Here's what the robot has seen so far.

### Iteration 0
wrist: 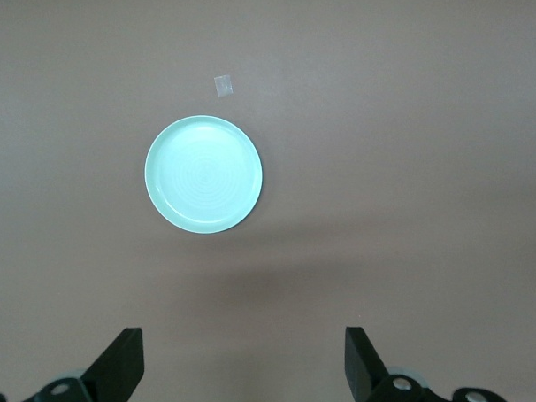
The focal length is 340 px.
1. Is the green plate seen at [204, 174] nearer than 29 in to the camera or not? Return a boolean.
True
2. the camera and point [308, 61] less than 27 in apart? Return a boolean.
True

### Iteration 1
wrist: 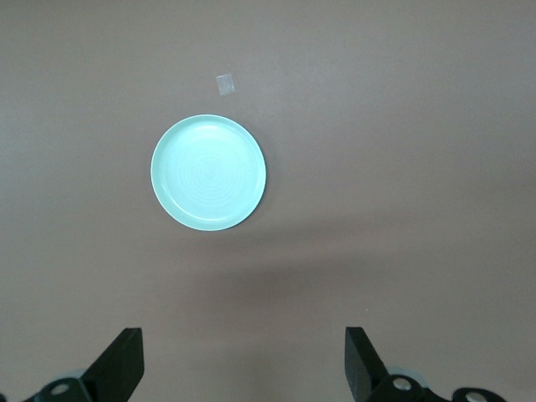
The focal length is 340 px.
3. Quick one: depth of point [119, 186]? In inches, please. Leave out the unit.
22.4
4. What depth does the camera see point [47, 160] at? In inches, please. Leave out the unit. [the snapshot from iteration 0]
21.7

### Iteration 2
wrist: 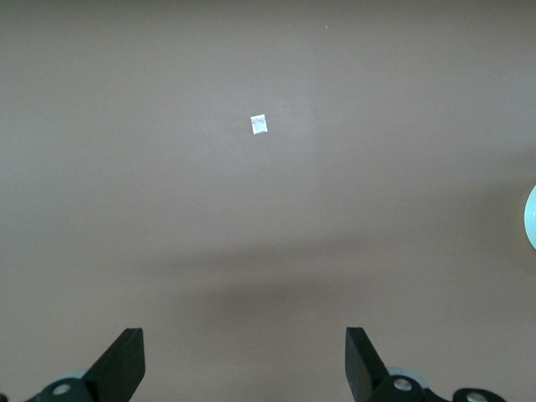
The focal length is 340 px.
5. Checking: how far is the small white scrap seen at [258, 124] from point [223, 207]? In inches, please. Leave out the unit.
6.0
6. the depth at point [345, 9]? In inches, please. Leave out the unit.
22.4
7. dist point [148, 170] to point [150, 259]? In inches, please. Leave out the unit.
6.0
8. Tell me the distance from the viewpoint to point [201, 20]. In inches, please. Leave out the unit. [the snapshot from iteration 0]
20.4
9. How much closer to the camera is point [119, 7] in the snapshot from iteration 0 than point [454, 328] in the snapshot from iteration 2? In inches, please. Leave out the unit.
3.9
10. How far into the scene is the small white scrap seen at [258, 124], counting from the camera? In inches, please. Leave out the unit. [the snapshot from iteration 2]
22.8
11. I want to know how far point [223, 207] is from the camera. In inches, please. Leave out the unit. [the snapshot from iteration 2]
23.2
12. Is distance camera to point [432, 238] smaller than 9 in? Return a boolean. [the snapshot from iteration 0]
False
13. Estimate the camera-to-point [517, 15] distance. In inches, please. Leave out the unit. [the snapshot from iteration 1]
19.9
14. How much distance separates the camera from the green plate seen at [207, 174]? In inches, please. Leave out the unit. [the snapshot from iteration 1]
22.0
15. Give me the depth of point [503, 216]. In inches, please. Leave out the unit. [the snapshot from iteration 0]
21.9
